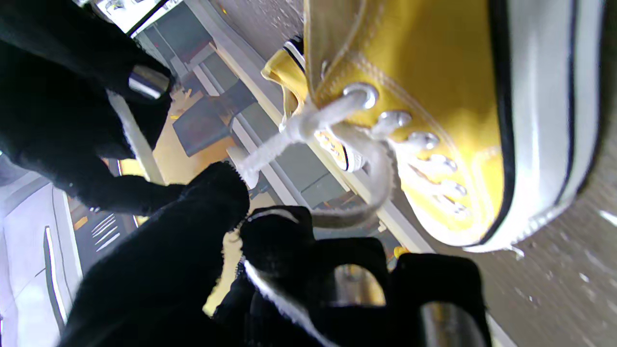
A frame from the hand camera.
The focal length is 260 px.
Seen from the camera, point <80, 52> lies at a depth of 0.107 metres.
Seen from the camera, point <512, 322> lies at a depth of 0.304 metres.
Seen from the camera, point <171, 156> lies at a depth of 0.702 metres.
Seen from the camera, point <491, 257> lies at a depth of 0.240 metres.
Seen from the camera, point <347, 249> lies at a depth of 0.070 metres.
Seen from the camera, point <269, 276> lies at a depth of 0.071 metres.
